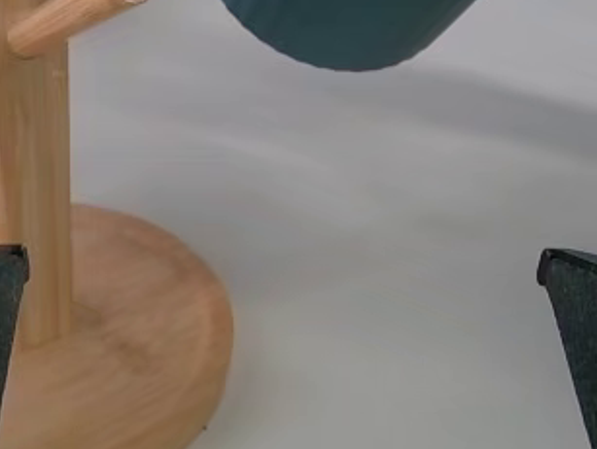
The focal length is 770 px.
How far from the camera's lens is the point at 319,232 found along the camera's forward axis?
318 millimetres

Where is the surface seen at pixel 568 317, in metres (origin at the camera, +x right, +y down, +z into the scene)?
(0.034, 0.012, 0.101)

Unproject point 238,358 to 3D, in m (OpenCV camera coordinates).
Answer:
(-0.020, 0.044, 0.255)

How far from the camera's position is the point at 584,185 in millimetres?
386

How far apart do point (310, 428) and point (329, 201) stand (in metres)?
0.124

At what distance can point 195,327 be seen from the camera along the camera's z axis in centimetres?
25.1

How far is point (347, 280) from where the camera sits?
0.297m

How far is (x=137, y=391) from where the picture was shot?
0.226m

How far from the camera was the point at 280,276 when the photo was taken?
0.959 ft

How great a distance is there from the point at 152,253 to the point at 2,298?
0.603ft

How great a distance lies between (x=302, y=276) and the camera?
0.294m

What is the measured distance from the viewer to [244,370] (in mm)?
251

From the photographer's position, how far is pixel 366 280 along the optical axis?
29.9 cm

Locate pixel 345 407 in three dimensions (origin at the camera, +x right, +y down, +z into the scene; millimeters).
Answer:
(14, 58, 247)

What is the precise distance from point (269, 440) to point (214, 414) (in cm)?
1.8

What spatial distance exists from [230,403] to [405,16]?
0.417 feet
